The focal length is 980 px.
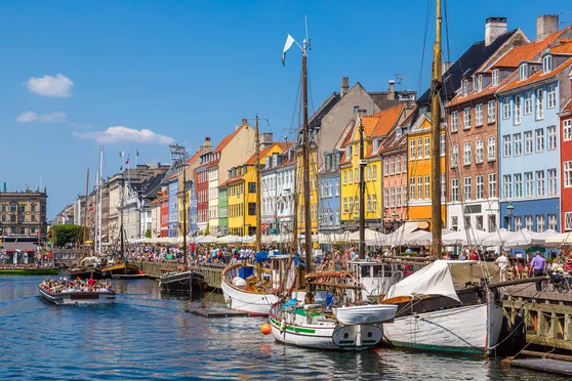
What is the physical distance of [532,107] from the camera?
208 ft

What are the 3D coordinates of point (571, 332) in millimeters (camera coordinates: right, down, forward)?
(9388, 4669, 32175)

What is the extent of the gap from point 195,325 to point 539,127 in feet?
89.8

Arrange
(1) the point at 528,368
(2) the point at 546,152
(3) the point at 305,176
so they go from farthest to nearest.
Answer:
(2) the point at 546,152, (3) the point at 305,176, (1) the point at 528,368

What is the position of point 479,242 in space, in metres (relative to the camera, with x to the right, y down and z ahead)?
(9.28, 2.49, 46.99)

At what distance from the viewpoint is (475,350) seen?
33.6 metres

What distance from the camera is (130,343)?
41.3 meters

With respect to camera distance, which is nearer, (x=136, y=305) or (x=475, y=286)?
(x=475, y=286)

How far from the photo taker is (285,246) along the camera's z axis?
6843 cm

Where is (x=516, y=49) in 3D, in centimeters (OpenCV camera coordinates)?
(1690, -1035, 7188)

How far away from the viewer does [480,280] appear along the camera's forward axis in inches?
1469

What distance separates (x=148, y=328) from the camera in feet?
157

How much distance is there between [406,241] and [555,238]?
11075 mm

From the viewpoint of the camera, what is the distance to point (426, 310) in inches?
1397

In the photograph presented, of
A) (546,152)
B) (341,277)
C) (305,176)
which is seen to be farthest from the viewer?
(546,152)

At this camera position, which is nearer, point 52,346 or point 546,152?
point 52,346

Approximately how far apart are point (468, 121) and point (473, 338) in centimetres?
4033

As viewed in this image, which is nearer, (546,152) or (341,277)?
(341,277)

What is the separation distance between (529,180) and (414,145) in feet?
53.4

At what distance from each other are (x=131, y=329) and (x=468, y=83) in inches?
1426

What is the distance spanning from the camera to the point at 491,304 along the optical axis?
3284 cm

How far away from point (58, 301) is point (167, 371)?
2937cm

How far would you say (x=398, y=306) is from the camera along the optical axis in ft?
117
